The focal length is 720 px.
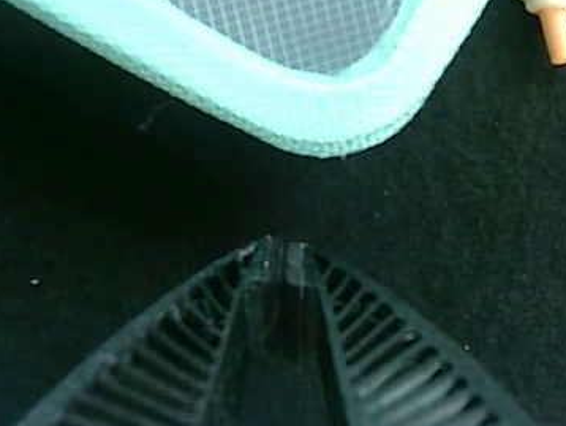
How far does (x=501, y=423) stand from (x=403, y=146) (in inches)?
3.27

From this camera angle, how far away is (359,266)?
161 mm

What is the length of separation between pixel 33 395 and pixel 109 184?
1.81 inches

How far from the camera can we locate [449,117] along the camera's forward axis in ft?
0.536

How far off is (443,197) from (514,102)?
1.12 inches

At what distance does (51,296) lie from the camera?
15.7cm

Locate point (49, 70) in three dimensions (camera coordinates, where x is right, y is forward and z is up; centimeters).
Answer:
(-5.1, 15.9, 3.1)

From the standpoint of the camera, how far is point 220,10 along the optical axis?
6.08 inches

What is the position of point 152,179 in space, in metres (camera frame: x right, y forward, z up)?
(-0.029, 0.159, 0.007)

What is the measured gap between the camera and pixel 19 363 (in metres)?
0.156

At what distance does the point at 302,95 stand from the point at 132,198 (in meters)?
0.054

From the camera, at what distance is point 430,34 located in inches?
4.91

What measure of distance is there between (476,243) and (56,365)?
95 millimetres

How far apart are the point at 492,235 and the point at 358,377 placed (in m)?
0.076

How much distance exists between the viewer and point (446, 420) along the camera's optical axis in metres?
0.092

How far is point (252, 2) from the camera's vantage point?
0.155 metres

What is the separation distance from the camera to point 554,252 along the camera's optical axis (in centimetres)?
16.4

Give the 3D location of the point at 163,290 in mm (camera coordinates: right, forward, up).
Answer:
(-26, 158, -17)
